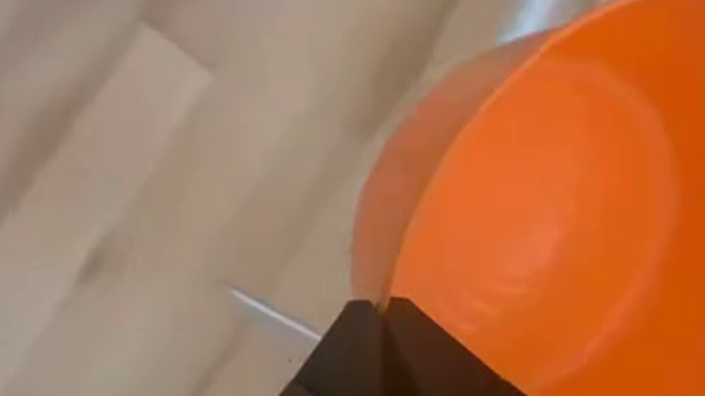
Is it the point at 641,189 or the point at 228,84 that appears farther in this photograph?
the point at 228,84

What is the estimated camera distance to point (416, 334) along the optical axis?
89 millimetres

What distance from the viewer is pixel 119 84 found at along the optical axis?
12.02 inches

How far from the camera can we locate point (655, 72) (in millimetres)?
148

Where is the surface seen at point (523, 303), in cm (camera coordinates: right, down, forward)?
(4.4, 2.7, 16.4)

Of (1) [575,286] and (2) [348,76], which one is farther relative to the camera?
(2) [348,76]

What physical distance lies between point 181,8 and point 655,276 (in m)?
0.249

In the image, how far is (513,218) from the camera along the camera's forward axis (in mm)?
158

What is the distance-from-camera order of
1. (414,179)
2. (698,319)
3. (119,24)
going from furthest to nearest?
(119,24)
(698,319)
(414,179)

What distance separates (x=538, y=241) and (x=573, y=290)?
0.017 meters

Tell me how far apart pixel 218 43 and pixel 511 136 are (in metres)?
0.212

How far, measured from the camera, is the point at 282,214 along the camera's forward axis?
1.127ft

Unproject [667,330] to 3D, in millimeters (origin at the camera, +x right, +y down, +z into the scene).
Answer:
(80, 34, 164)

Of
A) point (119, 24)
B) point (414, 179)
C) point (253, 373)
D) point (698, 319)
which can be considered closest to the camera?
point (414, 179)

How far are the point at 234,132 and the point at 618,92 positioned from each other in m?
0.216

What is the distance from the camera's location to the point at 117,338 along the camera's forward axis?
31.4cm

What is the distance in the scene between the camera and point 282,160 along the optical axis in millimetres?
341

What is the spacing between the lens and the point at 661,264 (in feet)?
0.549

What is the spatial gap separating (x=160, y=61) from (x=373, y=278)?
240mm

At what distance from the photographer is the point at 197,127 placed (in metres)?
0.322

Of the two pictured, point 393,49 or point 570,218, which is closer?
point 570,218

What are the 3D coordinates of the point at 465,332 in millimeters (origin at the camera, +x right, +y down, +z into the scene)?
(28, 34, 158)

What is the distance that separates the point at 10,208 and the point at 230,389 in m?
0.147
